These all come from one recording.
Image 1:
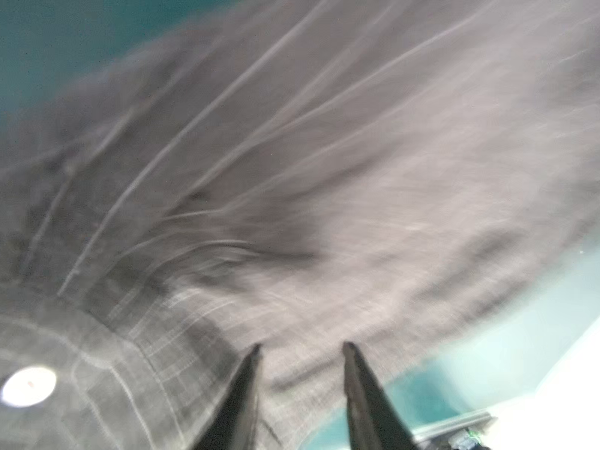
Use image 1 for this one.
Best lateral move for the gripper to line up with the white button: left.
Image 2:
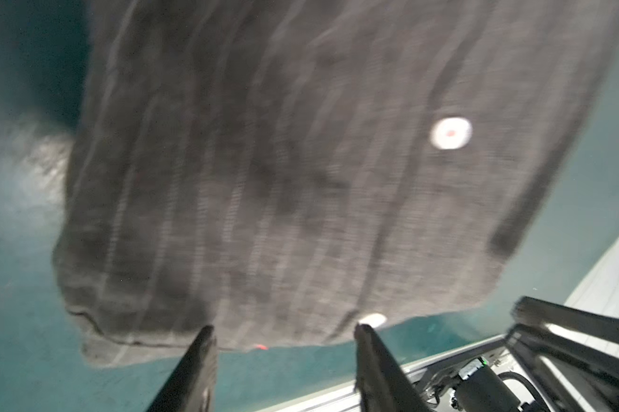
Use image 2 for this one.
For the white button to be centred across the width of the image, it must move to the left.
